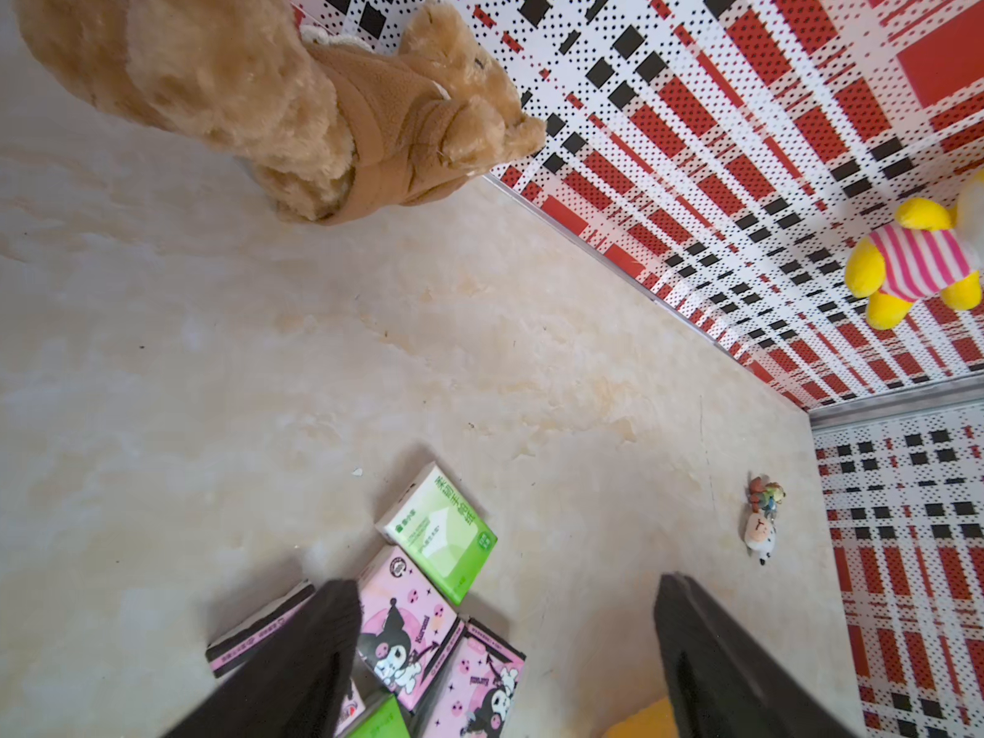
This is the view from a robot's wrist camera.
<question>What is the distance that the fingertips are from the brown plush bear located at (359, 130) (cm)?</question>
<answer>around 25.5 cm</answer>
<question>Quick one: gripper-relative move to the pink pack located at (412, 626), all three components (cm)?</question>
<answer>left by 5.8 cm / down by 16.3 cm / forward by 9.8 cm</answer>
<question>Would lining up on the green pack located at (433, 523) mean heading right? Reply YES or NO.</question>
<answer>NO</answer>
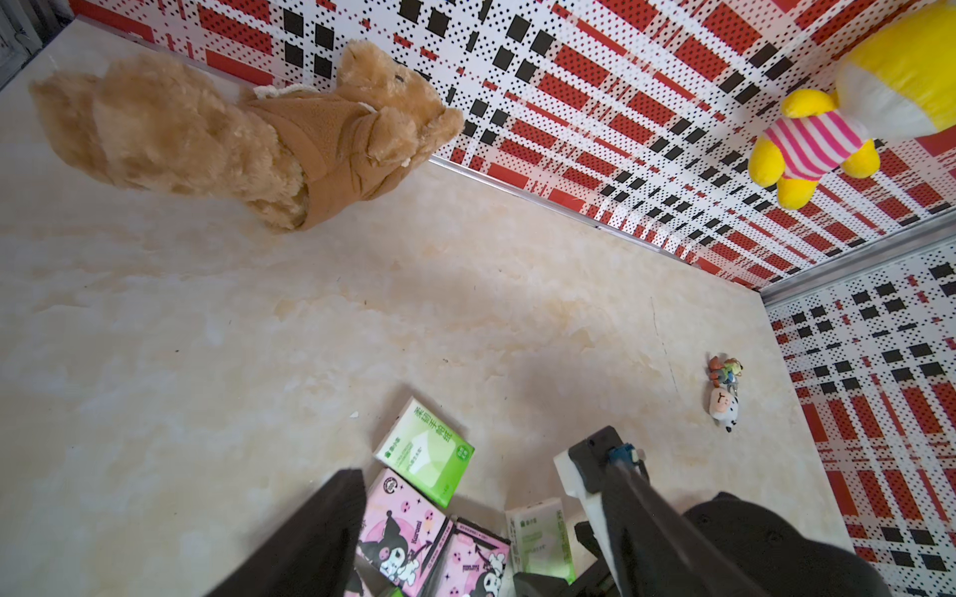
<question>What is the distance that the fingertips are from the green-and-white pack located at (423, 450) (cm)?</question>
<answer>around 21.1 cm</answer>
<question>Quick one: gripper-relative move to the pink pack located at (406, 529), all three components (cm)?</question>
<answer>left by 5.8 cm / down by 18.1 cm / forward by 9.3 cm</answer>
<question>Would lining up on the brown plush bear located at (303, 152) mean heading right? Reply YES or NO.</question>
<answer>NO</answer>
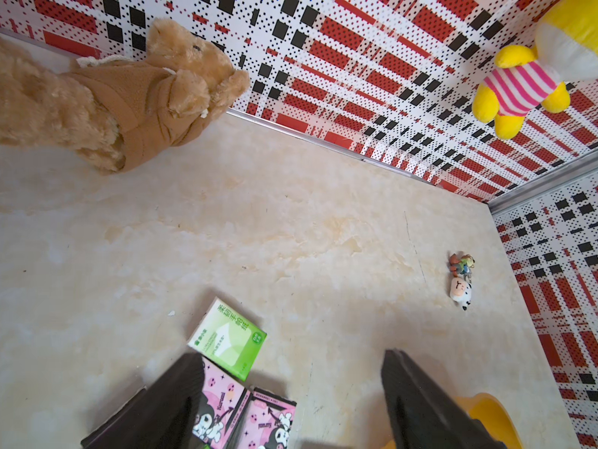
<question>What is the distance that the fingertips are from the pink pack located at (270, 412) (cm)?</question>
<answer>around 22.5 cm</answer>
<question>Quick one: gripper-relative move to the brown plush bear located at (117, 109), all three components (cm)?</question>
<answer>left by 17.2 cm / up by 6.8 cm / forward by 20.7 cm</answer>
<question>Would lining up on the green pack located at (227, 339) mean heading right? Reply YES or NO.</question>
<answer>NO</answer>
